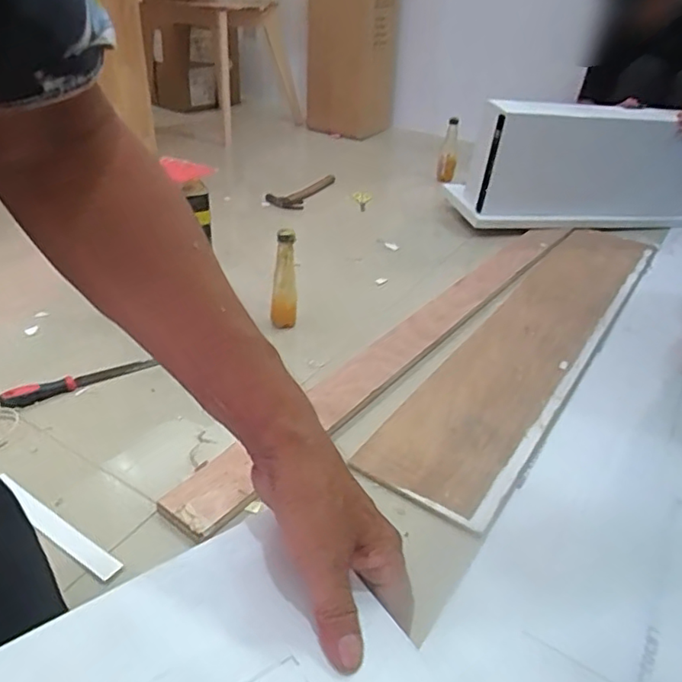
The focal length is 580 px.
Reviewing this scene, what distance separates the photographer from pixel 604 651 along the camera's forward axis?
62.2 centimetres

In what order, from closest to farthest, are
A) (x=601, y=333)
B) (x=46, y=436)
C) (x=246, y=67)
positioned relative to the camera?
(x=46, y=436) < (x=601, y=333) < (x=246, y=67)

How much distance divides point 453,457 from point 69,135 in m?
0.66

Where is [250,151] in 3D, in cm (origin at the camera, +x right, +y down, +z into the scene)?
(-38.4, -80.5, 246.5)

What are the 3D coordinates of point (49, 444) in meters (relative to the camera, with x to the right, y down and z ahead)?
(-0.420, 0.149, 0.836)

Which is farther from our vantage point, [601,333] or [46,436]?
[601,333]

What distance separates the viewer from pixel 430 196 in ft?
6.20

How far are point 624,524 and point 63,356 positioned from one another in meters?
0.96

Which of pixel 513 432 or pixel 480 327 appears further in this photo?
pixel 480 327

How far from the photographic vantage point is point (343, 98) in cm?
216.6

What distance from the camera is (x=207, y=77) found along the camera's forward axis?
2319 millimetres

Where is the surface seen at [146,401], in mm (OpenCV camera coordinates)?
(-314, 98, 936)

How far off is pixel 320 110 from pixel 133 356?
1528 mm

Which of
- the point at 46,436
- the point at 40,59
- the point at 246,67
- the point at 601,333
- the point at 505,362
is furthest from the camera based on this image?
the point at 246,67

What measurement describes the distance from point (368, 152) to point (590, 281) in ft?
3.60

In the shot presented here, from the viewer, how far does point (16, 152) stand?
30.6 centimetres

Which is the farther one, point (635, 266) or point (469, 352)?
point (635, 266)

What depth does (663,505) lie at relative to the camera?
2.643 ft

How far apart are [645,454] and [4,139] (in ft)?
3.02

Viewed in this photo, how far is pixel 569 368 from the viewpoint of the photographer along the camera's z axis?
3.417 ft

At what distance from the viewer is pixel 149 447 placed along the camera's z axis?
916 mm

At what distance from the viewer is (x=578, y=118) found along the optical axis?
1.60 metres

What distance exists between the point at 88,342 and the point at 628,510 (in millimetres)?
934
